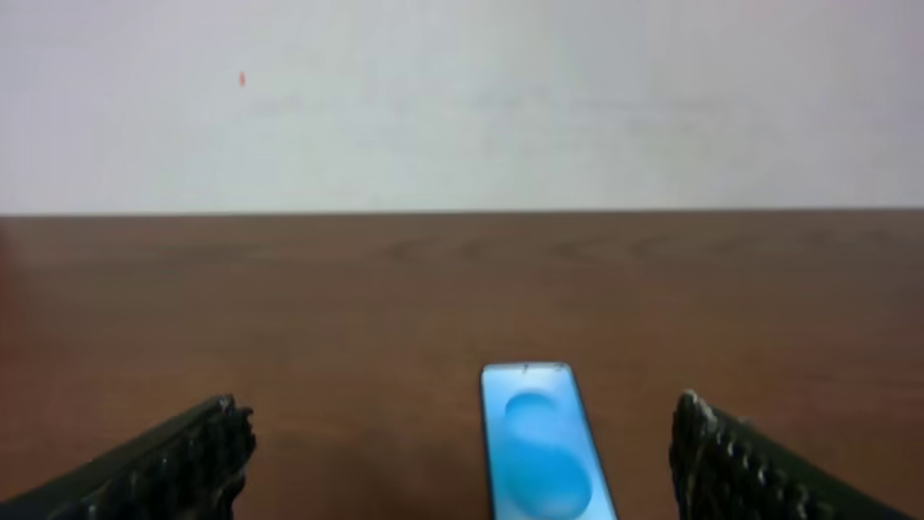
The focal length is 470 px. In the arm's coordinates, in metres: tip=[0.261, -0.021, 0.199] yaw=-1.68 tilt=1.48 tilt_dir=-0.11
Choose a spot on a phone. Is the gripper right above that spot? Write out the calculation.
Phone: pixel (546, 478)
Where the gripper would land: below the picture
Gap right in the picture: about 0.056 m
Gap up in the picture: about 0.119 m
Picture right, in the arm's axes = (cos(yaw), sin(yaw)) = (cos(-1.68), sin(-1.68)) = (-0.109, -0.994)
Picture up, in the arm's axes = (-sin(yaw), cos(yaw)) = (0.994, -0.109)
Move = gap right * picture right + gap up * picture up = 0.056 * (-0.109, -0.994) + 0.119 * (0.994, -0.109) = (0.112, -0.069) m
Goal = tip + move = (0.261, -0.021) + (0.112, -0.069) = (0.373, -0.090) m
Distance to move = sqrt(0.112^2 + (-0.069)^2) = 0.132 m
Lined up (within 0.02 m)? 0.132 >= 0.02, so no
